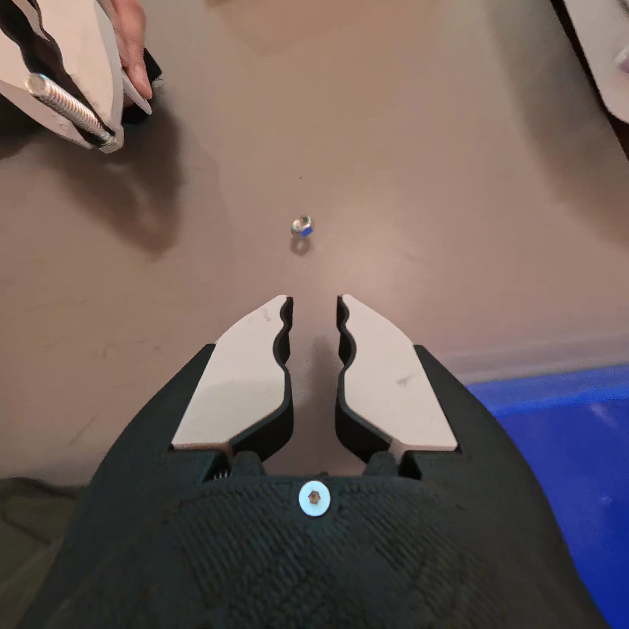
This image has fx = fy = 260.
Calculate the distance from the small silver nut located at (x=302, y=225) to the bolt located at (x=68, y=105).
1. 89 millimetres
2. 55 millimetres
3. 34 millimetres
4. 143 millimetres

4

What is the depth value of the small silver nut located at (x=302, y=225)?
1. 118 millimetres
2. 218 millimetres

2

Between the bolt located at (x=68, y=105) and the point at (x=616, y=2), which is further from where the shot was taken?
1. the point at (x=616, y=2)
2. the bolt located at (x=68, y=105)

1

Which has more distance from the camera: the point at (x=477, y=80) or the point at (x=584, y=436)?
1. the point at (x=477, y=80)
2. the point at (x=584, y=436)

1

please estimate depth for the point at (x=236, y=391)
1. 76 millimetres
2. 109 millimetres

1

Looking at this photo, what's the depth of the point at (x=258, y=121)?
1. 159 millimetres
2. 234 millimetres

2

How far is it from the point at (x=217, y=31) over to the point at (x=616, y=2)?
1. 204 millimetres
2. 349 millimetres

2

